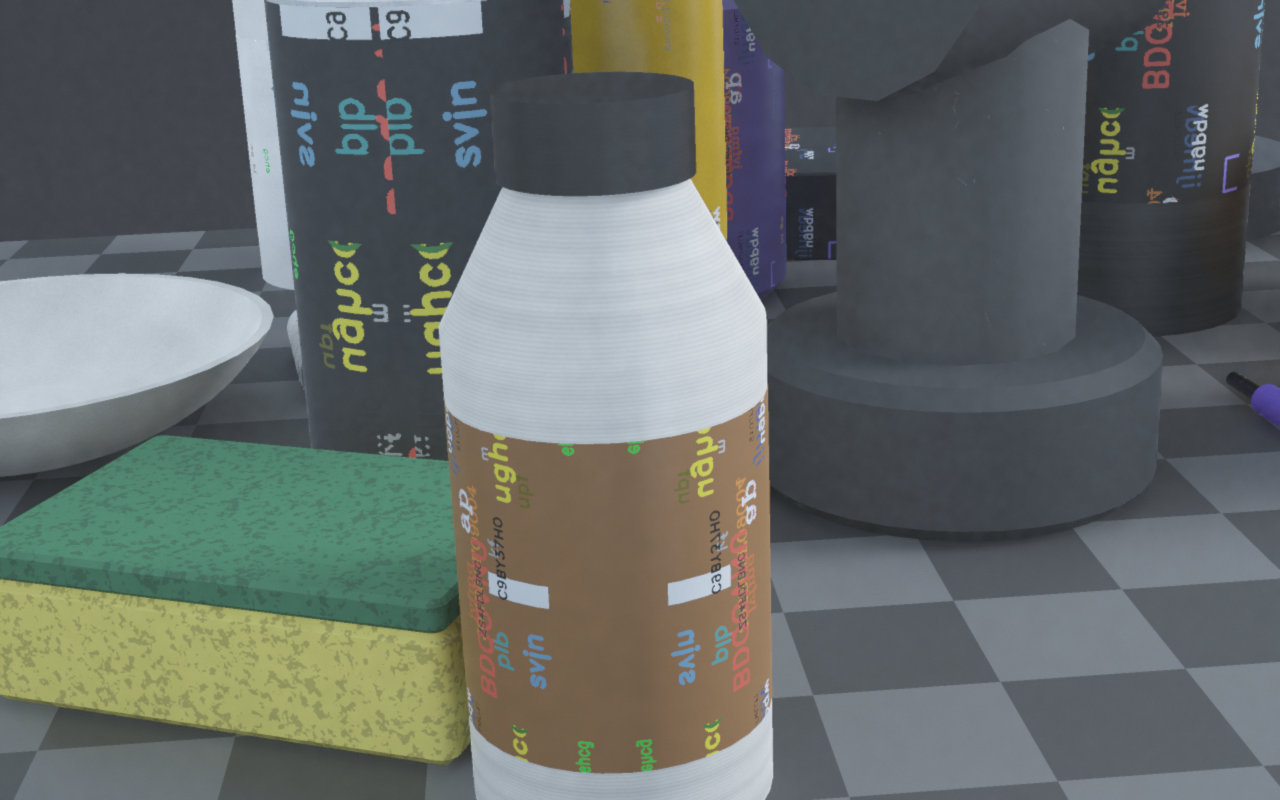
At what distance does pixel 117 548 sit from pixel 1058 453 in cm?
19.1

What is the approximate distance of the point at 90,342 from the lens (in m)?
0.511

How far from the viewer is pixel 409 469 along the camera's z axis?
344 mm

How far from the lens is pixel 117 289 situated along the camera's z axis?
518 mm

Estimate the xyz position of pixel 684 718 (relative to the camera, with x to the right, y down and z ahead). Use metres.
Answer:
(0.007, 0.048, 0.264)

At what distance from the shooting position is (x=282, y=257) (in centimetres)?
59.9

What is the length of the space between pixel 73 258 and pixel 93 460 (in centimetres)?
23.2

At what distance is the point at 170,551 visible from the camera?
0.310m

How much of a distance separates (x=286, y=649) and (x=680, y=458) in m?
0.088

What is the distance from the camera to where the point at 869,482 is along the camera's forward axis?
37.7cm

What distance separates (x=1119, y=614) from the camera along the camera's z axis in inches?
13.46

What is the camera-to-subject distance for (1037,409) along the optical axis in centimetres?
36.5

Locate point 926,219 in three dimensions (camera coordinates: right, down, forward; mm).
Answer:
(61, -39, 373)

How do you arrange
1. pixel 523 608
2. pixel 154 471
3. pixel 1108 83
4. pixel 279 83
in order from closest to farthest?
pixel 523 608, pixel 154 471, pixel 279 83, pixel 1108 83

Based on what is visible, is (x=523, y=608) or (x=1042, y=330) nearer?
(x=523, y=608)

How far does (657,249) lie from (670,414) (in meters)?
0.024

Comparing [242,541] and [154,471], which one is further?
[154,471]
